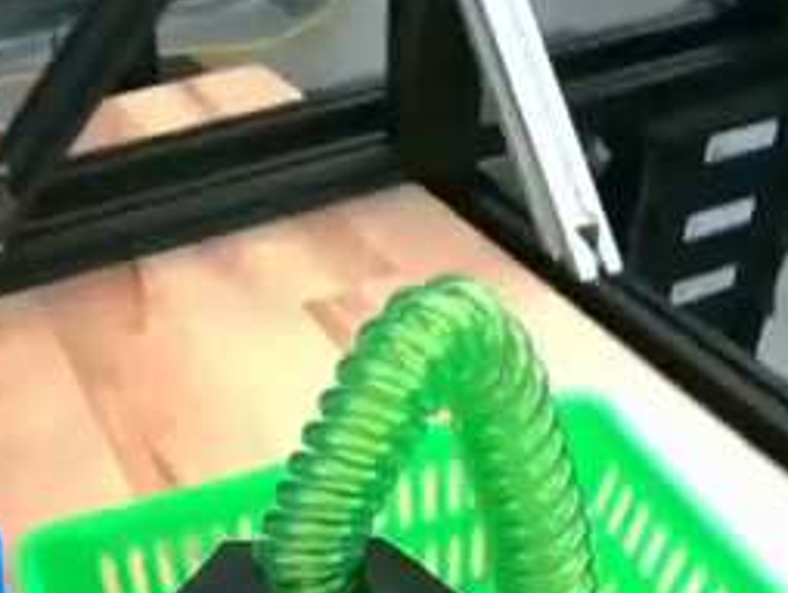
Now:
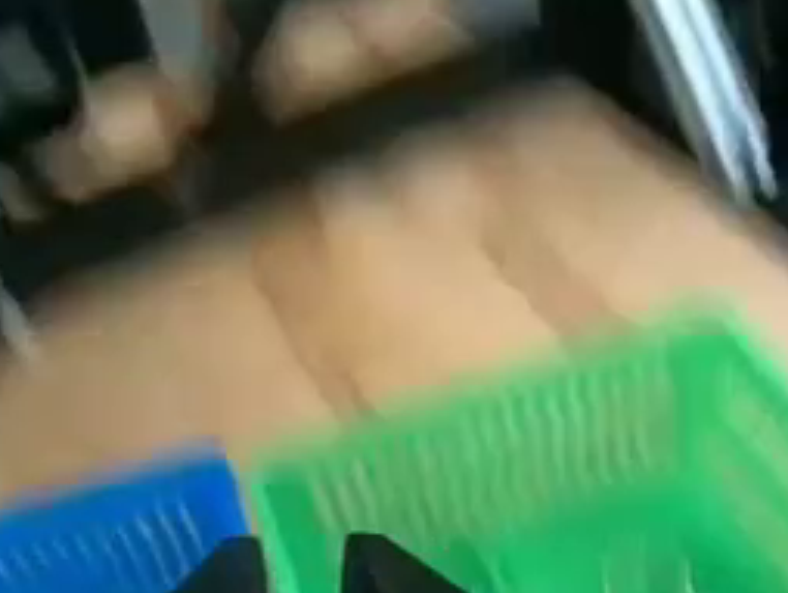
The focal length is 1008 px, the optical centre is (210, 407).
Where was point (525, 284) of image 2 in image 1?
hidden
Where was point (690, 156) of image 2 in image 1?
[536, 246]
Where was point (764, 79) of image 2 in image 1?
[601, 188]
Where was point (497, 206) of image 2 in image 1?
[335, 278]
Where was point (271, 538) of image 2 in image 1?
out of view
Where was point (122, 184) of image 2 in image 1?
out of view
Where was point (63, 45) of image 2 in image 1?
out of view
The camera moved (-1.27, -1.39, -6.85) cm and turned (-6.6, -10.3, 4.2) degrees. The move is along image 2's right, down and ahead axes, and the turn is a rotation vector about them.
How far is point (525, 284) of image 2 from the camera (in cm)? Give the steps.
Match in image 1: hidden, so can't triangulate
Depth ≈ 41.5 cm
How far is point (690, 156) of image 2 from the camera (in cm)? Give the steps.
Match in image 1: (536, 246)
Lens distortion: small
Corrected for the turn = (536, 246) rotated by (6.6, 10.3, -4.2) degrees = (745, 72)
Disparity in y = 72 − 156 = -84 px
Pixels from centre = 72 − 407 = -335 px
Depth = (focal length × move down − pixels from centre × move ahead) / disparity = (1008 × (-1.39) − (-335) × (-6.85)) / (-84) = (-1401.12 − 2294.75) / (-84) = -3695.87 / (-84) = 44.0 cm
